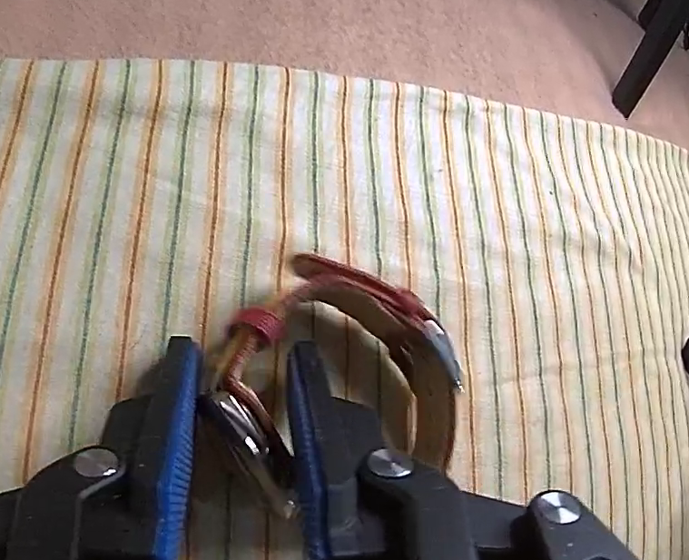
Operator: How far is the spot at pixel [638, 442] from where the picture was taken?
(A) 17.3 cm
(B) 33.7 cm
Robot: A
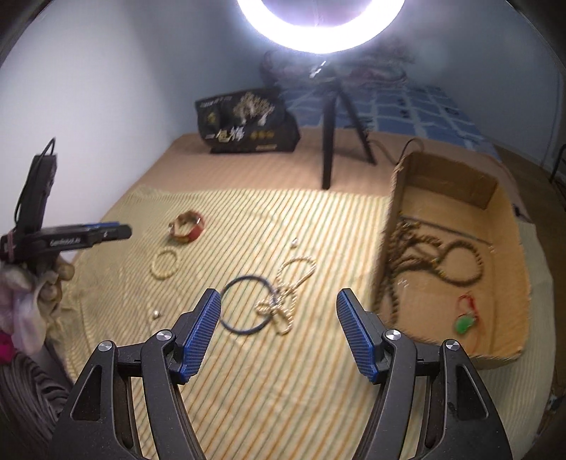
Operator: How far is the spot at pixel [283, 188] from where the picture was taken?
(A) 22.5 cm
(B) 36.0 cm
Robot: B
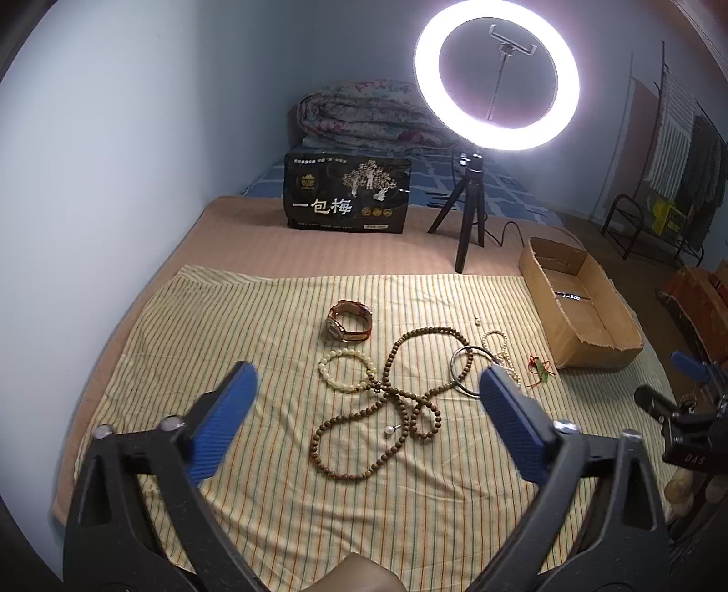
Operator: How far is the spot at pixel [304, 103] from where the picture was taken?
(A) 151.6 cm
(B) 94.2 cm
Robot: B
